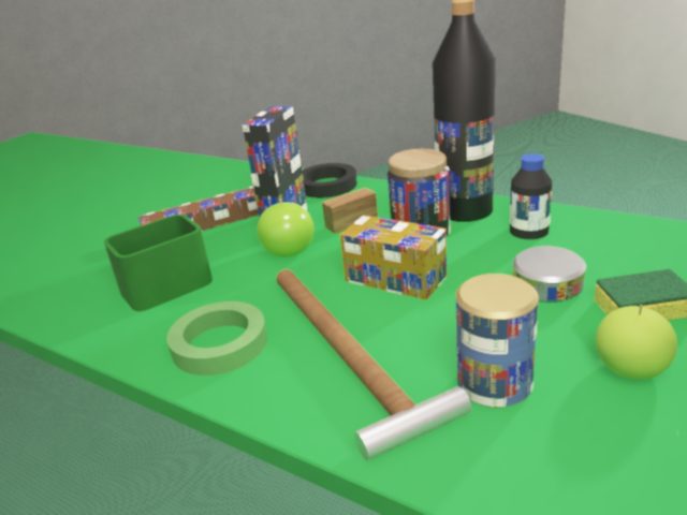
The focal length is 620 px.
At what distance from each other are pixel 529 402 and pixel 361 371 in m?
0.17

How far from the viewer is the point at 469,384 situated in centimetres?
59.3

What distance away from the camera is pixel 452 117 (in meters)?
0.88

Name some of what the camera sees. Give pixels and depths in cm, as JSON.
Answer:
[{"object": "bottle", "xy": [530, 200], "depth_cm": 85.0}, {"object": "hammer", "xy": [377, 382], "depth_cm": 60.8}]

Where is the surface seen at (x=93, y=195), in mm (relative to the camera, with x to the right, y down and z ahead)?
(-488, -121, 1213)

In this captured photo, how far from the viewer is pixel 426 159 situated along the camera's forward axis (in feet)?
2.83

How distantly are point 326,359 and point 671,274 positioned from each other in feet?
1.33

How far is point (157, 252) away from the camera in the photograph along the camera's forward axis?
0.80 metres

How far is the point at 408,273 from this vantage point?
76.4 cm

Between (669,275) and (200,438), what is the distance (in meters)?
1.52

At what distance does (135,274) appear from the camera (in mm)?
790

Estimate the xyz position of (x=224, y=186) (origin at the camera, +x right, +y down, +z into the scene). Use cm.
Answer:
(-22.7, -13.7, 118.7)

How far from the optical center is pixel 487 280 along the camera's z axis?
58.9 cm

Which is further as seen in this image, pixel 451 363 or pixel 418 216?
pixel 418 216

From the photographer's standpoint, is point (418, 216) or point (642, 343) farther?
point (418, 216)

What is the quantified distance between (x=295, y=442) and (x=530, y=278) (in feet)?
1.11

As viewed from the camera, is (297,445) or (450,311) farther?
(450,311)

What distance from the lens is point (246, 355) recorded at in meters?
0.69
